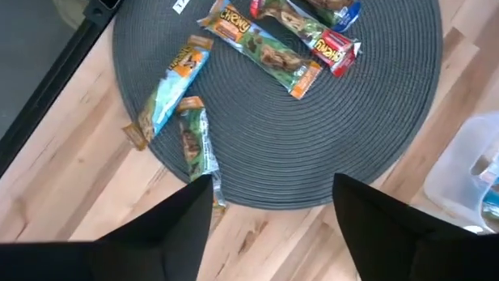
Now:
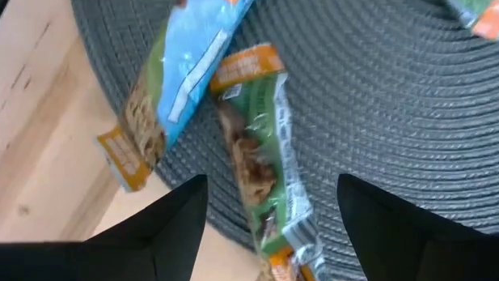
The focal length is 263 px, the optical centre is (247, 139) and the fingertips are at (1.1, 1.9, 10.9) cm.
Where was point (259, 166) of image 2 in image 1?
[193, 145]
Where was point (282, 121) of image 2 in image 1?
[204, 126]
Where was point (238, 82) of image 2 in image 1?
[187, 109]
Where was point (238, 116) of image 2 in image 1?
[186, 123]
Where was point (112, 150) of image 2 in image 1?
[129, 134]
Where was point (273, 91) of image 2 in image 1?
[200, 114]
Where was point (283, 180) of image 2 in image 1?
[203, 151]
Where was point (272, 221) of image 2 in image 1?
[197, 168]
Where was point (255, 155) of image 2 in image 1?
[191, 140]
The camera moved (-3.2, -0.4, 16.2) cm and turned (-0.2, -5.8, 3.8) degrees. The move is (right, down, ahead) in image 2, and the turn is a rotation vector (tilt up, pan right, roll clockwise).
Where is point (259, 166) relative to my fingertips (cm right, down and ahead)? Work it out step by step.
Match in image 1: (193, 145)
Lens distortion: small
Corrected for the turn = (193, 145) rotated by (0.2, 5.8, -3.8) degrees = (221, 147)
Shift in x = 221 - 259 = -38 px
Pixels from centre = 221 - 247 = -26 px
Depth = (focal length * move right - pixels from centre * move ahead) / shift = (263 * (-3.2) - (-26) * 16.2) / (-38) = (-841.6 - (-421.2)) / (-38) = -420.4 / (-38) = 11.1 cm
Right of the camera = (x - centre x) * depth / focal length = (259 - 247) * 11.1 / 263 = 0.5 cm
Down from the camera = (y - centre y) * depth / focal length = (166 - 139) * 11.1 / 263 = 1.1 cm
Offset = (right, down, depth) - fingertips = (0.5, 1.1, 11.1) - (1.1, 1.9, 10.9) = (-0.6, -0.8, 0.2) cm
If I closed now, would that point be between the fingertips? yes
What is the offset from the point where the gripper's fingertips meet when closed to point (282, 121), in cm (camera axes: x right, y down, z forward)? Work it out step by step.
Match in image 1: (204, 126)
Lens distortion: small
Corrected for the turn = (204, 126) rotated by (0.2, 5.8, -3.8) degrees = (230, 127)
Shift in x = 230 - 282 = -52 px
Pixels from centre = 230 - 247 = -17 px
Depth = (focal length * move right - pixels from centre * move ahead) / shift = (263 * (-3.2) - (-17) * 16.2) / (-52) = (-841.6 - (-275.4)) / (-52) = -566.2 / (-52) = 10.9 cm
Right of the camera = (x - centre x) * depth / focal length = (282 - 247) * 10.9 / 263 = 1.5 cm
Down from the camera = (y - centre y) * depth / focal length = (121 - 139) * 10.9 / 263 = -0.7 cm
Offset = (right, down, depth) - fingertips = (1.5, -0.7, 10.9) - (1.1, 1.9, 10.9) = (0.4, -2.6, 0.0) cm
If I closed now, would that point be between the fingertips? no
